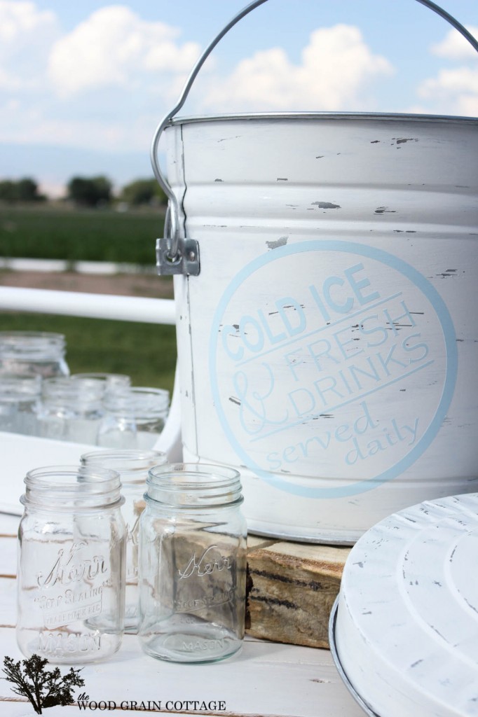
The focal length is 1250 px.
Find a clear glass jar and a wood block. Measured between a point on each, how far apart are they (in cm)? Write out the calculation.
Clear glass jar: at (192, 564), depth ≈ 86.7 cm
Wood block: at (292, 590), depth ≈ 87.4 cm
Difference across the image ≈ 7.2 cm
Depth difference = 87.4 - 86.7 = 0.7 cm
Distance = √(difference across the image² + depth difference²) = √(7.2² + 0.7²) = 7.2 cm
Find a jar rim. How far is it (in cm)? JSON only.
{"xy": [71, 486], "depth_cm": 83.9}
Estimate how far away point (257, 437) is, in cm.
91.0
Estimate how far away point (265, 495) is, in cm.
92.1
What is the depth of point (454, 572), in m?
0.749
